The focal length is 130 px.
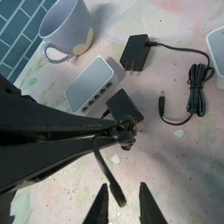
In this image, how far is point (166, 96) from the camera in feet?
0.58

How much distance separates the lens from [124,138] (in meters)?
0.09

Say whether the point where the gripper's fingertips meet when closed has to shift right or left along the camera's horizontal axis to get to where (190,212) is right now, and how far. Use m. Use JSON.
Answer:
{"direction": "right", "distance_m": 0.075}

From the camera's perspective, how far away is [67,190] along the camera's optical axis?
211 mm

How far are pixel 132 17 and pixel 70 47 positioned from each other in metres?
0.15

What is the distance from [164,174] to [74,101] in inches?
7.43

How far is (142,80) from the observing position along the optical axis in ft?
0.69

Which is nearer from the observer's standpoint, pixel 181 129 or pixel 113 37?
pixel 181 129

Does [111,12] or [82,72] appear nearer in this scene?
[82,72]

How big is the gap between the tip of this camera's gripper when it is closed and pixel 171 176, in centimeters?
8.2

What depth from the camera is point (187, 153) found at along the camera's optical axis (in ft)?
0.46

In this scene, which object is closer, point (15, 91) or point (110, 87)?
point (15, 91)

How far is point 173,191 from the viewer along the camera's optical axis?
0.13 metres

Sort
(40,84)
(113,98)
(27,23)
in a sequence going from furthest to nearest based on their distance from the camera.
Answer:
(27,23) → (40,84) → (113,98)

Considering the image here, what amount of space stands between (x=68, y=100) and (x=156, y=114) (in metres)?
0.17

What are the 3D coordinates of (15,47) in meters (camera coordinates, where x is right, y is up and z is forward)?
(-0.366, 0.228, 0.522)

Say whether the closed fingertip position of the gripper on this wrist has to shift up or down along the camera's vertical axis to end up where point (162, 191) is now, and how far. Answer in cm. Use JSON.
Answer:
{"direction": "down", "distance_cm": 3.3}

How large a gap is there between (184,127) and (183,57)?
0.10 meters

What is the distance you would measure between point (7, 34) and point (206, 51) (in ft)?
2.05

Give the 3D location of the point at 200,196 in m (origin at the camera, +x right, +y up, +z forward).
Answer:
(0.092, -0.082, 0.121)

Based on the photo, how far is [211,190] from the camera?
11.8 centimetres

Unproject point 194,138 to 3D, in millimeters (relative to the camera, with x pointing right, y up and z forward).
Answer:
(98, -30, 142)

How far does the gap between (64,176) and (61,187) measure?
18 mm

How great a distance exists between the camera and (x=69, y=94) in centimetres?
26.2

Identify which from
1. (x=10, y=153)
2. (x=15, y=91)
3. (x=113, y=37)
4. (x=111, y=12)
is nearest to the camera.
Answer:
(x=10, y=153)

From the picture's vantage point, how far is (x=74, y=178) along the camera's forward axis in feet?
0.69

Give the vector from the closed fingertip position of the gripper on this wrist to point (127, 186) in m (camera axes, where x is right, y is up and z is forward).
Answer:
(0.014, -0.038, 0.070)
